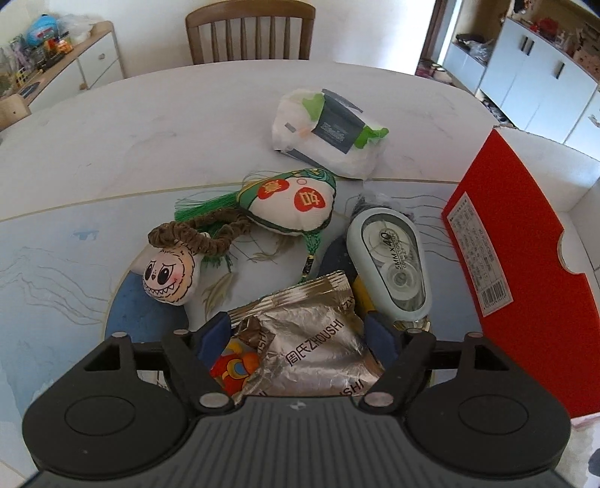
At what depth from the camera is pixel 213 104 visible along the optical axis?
321 mm

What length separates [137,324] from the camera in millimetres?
179

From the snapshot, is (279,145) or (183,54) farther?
(183,54)

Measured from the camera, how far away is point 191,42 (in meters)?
0.729

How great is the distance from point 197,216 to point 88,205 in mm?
142

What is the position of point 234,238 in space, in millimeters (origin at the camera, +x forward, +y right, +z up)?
(202, -45, 8)

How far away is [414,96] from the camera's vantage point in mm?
369

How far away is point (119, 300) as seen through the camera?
0.186 meters

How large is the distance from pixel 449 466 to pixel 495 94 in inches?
104.00

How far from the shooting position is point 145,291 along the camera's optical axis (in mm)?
192

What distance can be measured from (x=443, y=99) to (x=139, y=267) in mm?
496

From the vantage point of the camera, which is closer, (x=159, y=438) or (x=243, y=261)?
(x=159, y=438)

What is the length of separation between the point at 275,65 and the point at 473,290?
0.426 m

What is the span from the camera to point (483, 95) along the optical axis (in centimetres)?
179.9

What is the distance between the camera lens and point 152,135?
0.939ft

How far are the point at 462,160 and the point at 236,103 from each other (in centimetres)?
29.8

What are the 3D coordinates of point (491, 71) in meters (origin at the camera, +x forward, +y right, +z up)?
(1.575, 1.642, 1.499)

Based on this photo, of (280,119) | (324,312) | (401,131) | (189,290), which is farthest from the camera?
(401,131)

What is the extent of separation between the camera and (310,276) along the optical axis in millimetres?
207

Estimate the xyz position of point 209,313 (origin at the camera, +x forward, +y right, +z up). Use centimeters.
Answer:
(18.8, -6.1, -4.5)

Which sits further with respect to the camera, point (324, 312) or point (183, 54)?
point (183, 54)

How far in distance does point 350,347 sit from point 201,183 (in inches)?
7.81

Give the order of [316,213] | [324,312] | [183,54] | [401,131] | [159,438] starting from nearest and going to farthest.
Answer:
[159,438] < [324,312] < [316,213] < [401,131] < [183,54]
